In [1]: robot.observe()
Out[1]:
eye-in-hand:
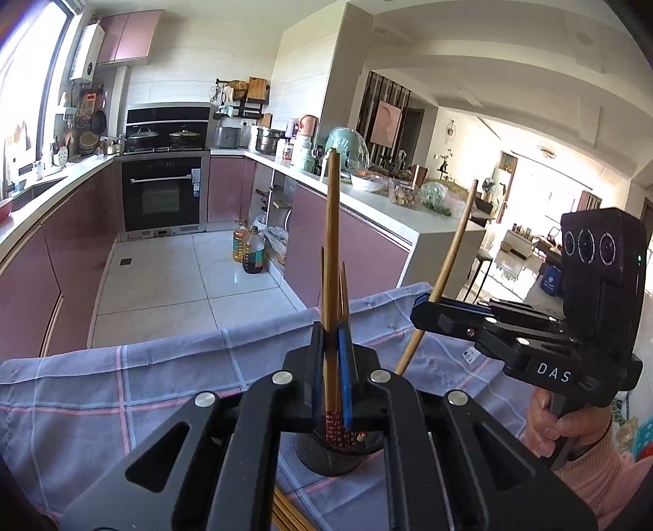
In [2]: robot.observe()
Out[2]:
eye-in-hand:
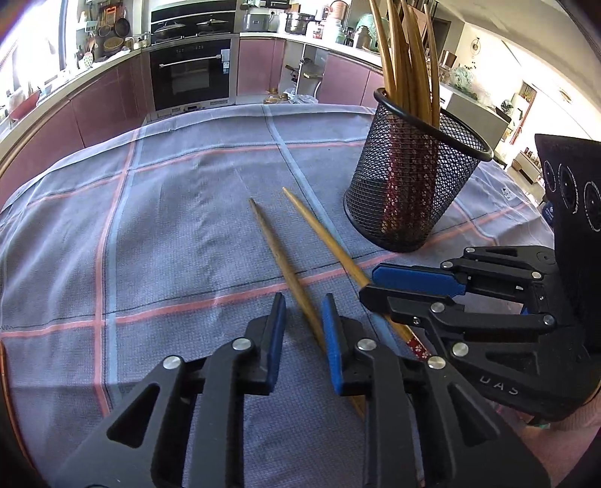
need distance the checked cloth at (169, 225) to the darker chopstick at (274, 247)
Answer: approx. 0.08 metres
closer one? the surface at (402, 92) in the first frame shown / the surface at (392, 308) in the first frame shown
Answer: the surface at (392, 308) in the first frame shown
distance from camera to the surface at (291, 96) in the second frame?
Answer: approx. 1.46 metres
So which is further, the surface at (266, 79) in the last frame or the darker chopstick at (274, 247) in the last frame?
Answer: the surface at (266, 79) in the last frame
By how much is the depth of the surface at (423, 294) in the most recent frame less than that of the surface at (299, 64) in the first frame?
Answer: 1.57 metres
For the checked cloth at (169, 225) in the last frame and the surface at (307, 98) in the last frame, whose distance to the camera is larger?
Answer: the surface at (307, 98) in the last frame
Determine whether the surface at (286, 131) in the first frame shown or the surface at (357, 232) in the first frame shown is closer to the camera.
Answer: the surface at (357, 232) in the first frame shown
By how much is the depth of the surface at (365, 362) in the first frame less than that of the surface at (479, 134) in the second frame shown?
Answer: 0.55 metres
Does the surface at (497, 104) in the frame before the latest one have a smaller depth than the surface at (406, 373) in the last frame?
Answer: no
